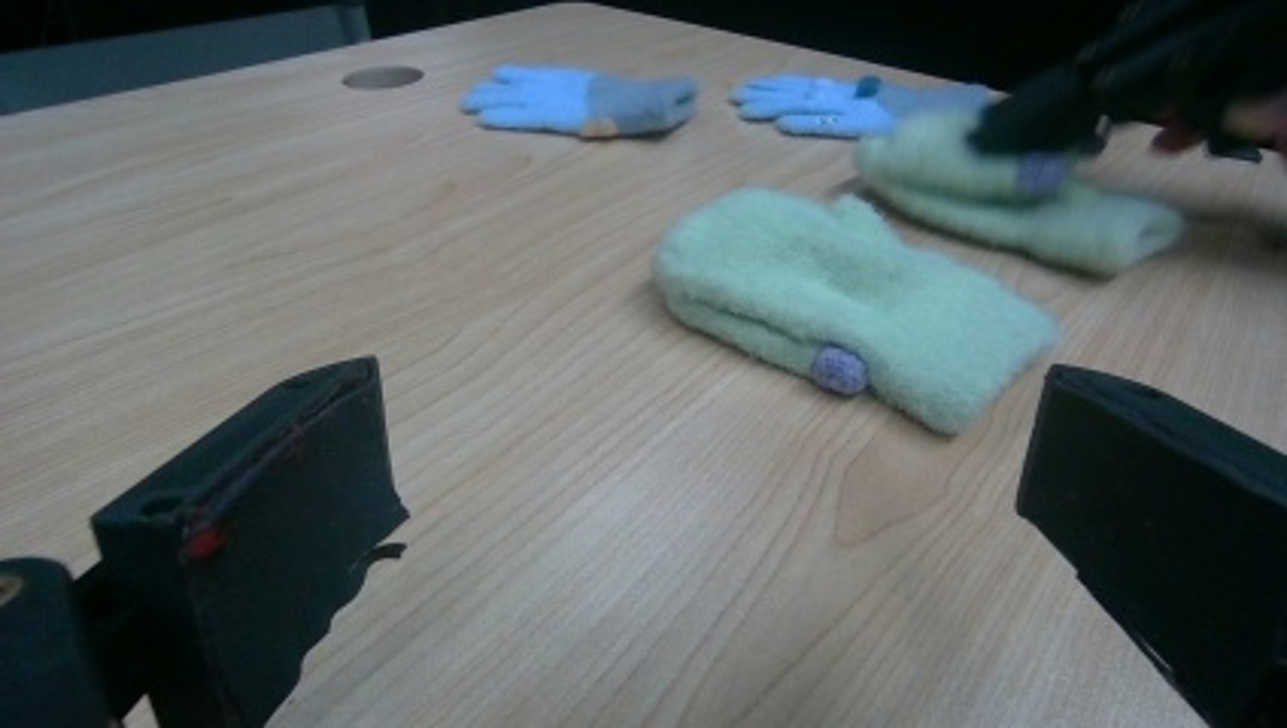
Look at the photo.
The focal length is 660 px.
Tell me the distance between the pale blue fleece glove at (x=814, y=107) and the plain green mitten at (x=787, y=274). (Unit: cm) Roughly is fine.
20

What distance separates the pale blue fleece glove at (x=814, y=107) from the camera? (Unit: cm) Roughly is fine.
35

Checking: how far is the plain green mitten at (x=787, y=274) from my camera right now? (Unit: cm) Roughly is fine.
20

